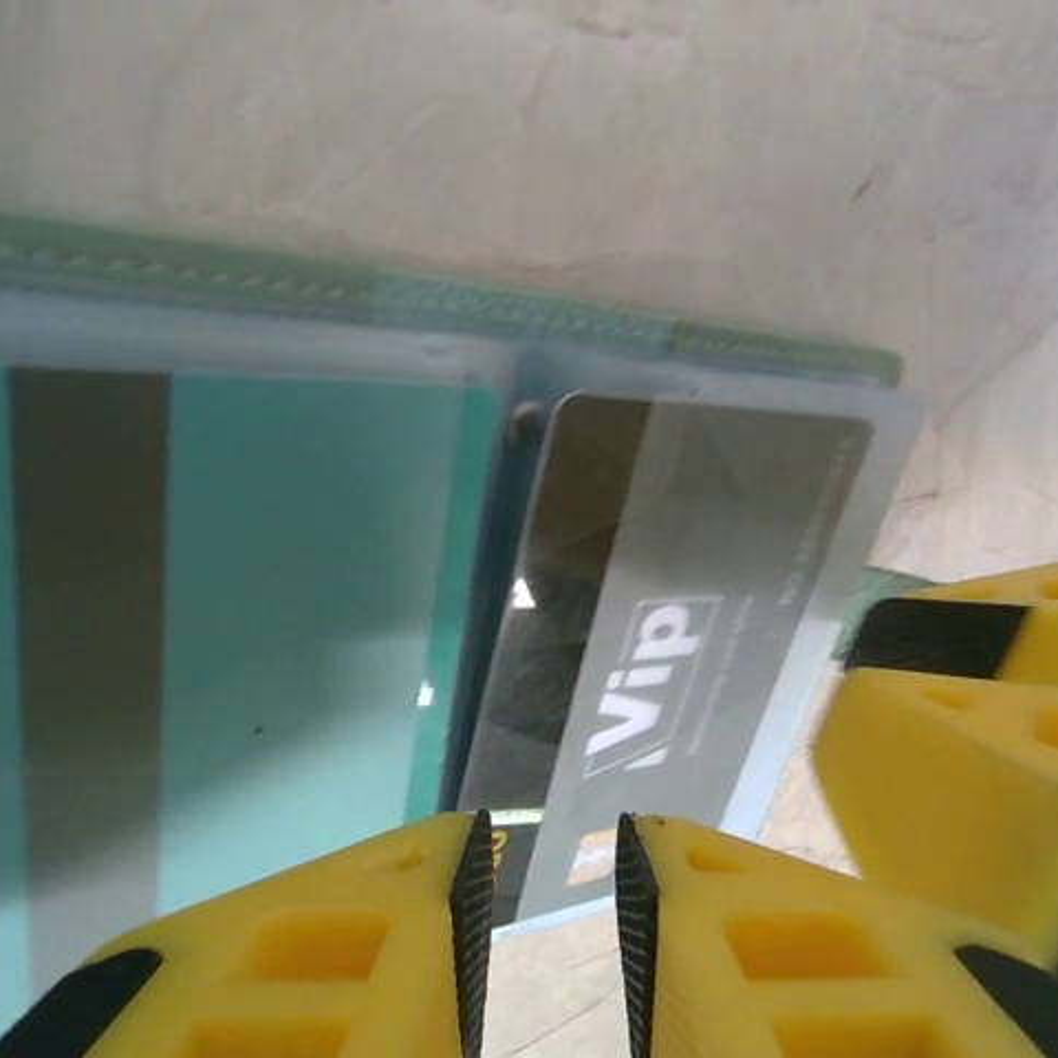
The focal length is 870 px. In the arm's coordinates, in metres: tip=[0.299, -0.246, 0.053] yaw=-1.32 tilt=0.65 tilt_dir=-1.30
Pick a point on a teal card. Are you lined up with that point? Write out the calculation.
Teal card: at (276, 640)
Spot straight below the gripper: (433, 736)
Offset right in the image ≈ -0.017 m
Offset up in the image ≈ 0.021 m
Image right, in the arm's axes = (cos(yaw), sin(yaw)) = (cos(-1.32), sin(-1.32)) = (0.248, -0.969)
Image up, in the arm's axes = (-sin(yaw), cos(yaw)) = (0.969, 0.248)
Move = offset right × image right + offset up × image up = -0.017 × (0.248, -0.969) + 0.021 × (0.969, 0.248) = (0.016, 0.022) m
Goal = tip + move = (0.299, -0.246) + (0.016, 0.022) = (0.315, -0.224) m
Distance to move = √(0.016² + 0.022²) = 0.027 m
Lined up (within 0.02 m)? 0.027 ≥ 0.02, so no
